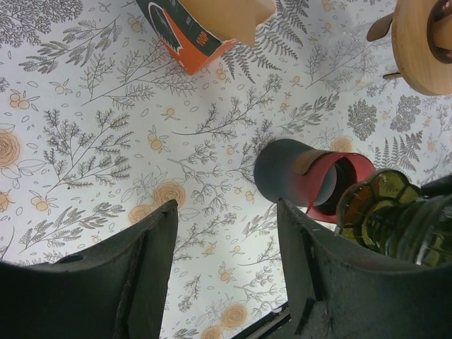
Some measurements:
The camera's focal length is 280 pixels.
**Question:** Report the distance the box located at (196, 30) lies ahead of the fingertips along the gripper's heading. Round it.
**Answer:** About 14 cm

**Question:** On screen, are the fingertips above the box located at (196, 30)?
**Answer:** No

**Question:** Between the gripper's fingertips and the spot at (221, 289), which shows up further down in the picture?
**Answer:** The spot at (221, 289)

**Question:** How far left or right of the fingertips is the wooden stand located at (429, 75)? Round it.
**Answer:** Right 19 cm

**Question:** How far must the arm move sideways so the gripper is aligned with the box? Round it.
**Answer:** Left 2 cm

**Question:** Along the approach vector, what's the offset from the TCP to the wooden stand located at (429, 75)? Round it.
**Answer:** About 16 cm

